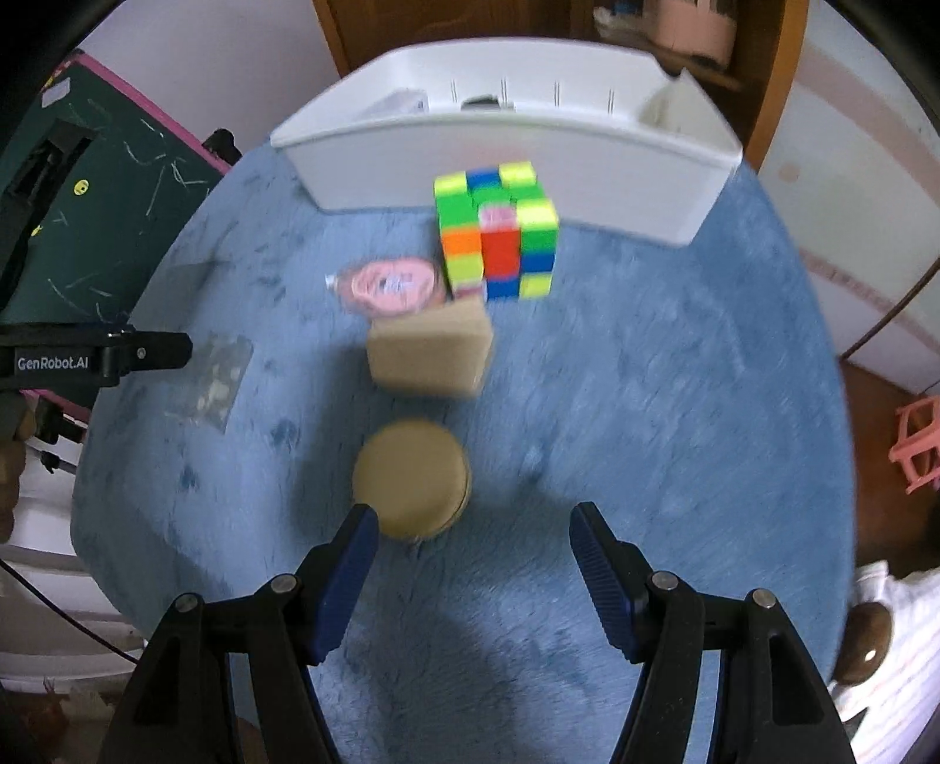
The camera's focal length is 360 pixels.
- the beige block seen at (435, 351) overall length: 5.7 cm
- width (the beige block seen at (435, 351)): 4.1 cm
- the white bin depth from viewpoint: 13.6 cm
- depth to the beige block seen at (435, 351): 15.8 cm
